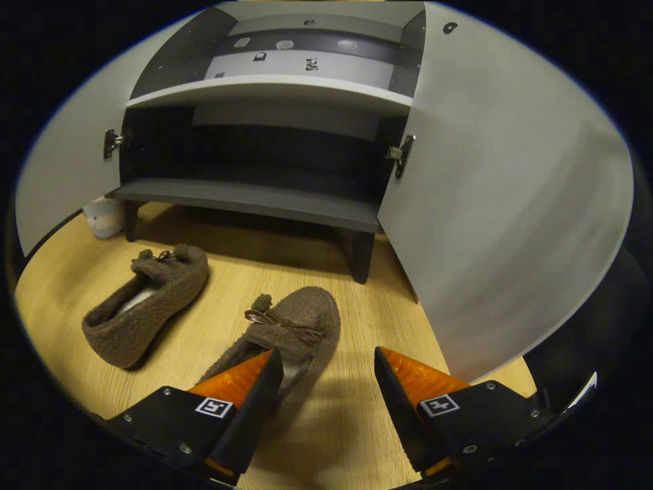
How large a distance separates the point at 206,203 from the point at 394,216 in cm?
26.8

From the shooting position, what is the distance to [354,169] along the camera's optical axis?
52.6 centimetres

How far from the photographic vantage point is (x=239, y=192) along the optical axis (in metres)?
0.327

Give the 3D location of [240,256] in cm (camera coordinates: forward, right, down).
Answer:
(36.0, -15.1, 2.3)

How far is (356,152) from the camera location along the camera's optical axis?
0.500 meters

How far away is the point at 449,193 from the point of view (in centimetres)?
15.4

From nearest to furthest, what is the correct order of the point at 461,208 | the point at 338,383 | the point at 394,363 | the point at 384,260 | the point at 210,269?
1. the point at 394,363
2. the point at 461,208
3. the point at 338,383
4. the point at 210,269
5. the point at 384,260

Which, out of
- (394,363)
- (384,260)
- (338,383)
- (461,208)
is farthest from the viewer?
(384,260)

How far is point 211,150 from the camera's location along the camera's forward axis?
474 millimetres

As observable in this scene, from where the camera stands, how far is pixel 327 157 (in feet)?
1.676

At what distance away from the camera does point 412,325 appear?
28.6 centimetres

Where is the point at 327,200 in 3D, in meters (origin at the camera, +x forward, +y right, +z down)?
(0.362, 0.002, -0.086)

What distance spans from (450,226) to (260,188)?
31.2 cm

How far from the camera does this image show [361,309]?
301mm

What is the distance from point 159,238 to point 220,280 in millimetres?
236

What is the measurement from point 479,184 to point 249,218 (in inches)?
18.02

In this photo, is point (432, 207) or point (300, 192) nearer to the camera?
point (432, 207)

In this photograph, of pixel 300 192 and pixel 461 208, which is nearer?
pixel 461 208

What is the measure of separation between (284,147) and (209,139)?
21.5 centimetres

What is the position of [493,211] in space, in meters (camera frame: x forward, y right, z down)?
(0.106, 0.105, -0.024)

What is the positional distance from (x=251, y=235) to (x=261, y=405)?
1.250ft

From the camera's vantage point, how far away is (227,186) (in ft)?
1.119
